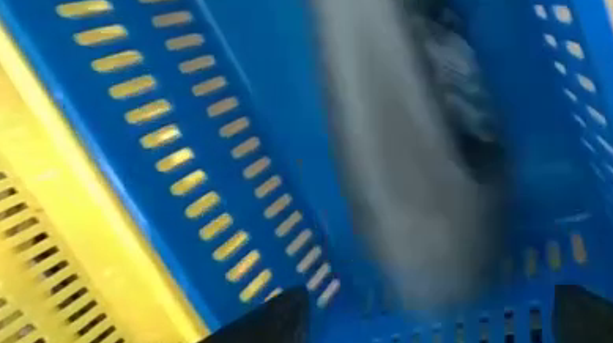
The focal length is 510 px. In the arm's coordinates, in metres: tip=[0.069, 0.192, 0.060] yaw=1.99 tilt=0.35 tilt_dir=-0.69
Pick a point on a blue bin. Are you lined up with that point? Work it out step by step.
Blue bin: pixel (566, 216)
Spot straight below the gripper: (464, 218)
Offset right in the picture ≈ 0.028 m
Offset up in the picture ≈ -0.005 m
Picture right, in the arm's axes = (cos(yaw), sin(yaw)) = (cos(1.99), sin(1.99)) = (-0.407, 0.913)
Picture up, in the arm's axes = (-sin(yaw), cos(yaw)) = (-0.913, -0.407)
Move = offset right · picture right + offset up · picture up = 0.028 · (-0.407, 0.913) + (-0.005) · (-0.913, -0.407) = (-0.007, 0.028) m
Goal = tip + move = (0.069, 0.192) + (-0.007, 0.028) = (0.062, 0.220) m
Distance to move = √((-0.007)² + 0.028²) = 0.029 m
Lined up (within 0.02 m)? 0.029 ≥ 0.02, so no
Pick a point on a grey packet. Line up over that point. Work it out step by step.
Grey packet: pixel (402, 137)
Spot straight below the gripper: (464, 218)
Offset right in the picture ≈ -0.018 m
Offset up in the picture ≈ 0.022 m
Picture right, in the arm's axes = (cos(yaw), sin(yaw)) = (cos(1.99), sin(1.99)) = (-0.407, 0.913)
Picture up, in the arm's axes = (-sin(yaw), cos(yaw)) = (-0.913, -0.407)
Move = offset right · picture right + offset up · picture up = -0.018 · (-0.407, 0.913) + 0.022 · (-0.913, -0.407) = (-0.013, -0.025) m
Goal = tip + move = (0.069, 0.192) + (-0.013, -0.025) = (0.056, 0.167) m
Distance to move = √((-0.013)² + (-0.025)²) = 0.028 m
Lined up before the move (within 0.02 m)? 0.028 ≥ 0.02, so no
